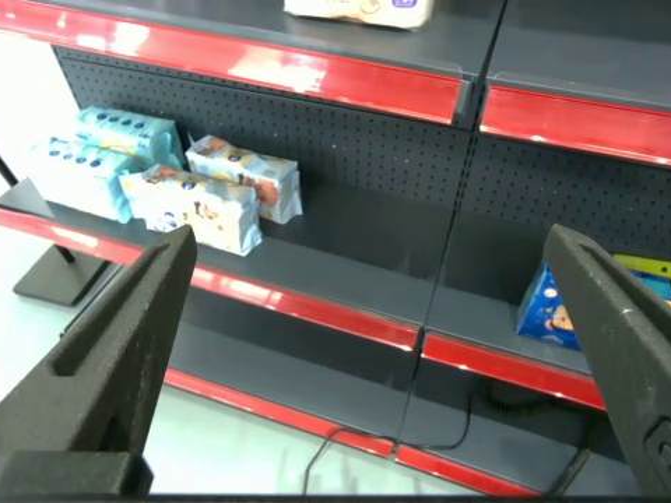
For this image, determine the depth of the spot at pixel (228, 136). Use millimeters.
about 928 mm

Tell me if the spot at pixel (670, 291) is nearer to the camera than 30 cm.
no

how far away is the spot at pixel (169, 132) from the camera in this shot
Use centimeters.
about 89.1 cm

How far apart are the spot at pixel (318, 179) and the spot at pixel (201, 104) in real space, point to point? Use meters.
about 0.267 m

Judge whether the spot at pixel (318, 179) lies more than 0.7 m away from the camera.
yes

